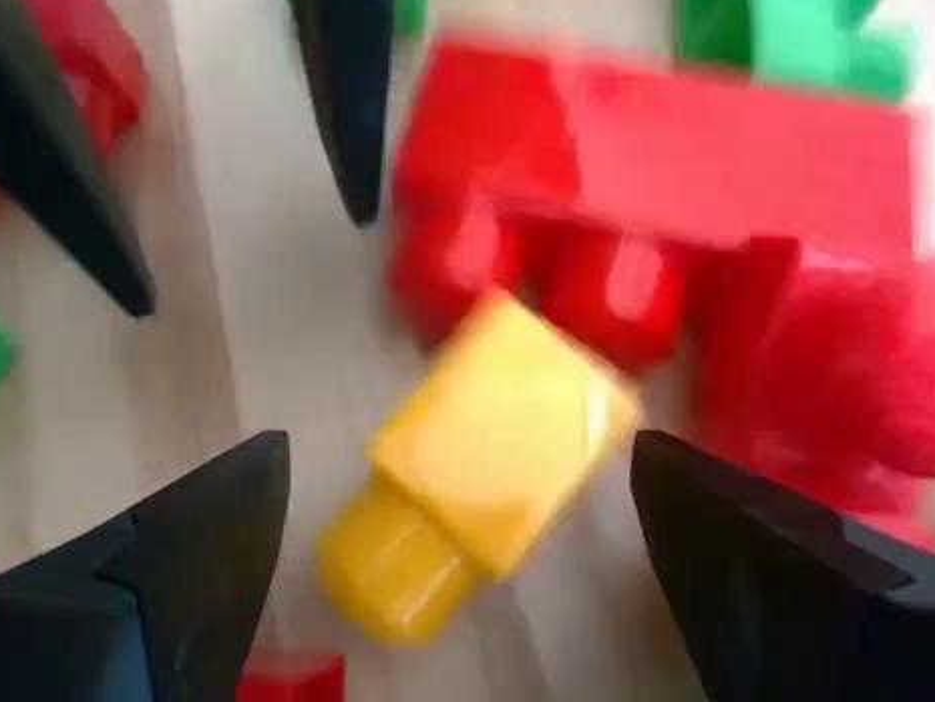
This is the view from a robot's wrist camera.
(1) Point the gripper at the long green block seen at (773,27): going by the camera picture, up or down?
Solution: Up
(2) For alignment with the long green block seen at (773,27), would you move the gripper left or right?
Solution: Right
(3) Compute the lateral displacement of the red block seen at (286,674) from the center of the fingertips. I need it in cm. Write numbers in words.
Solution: Left three centimetres
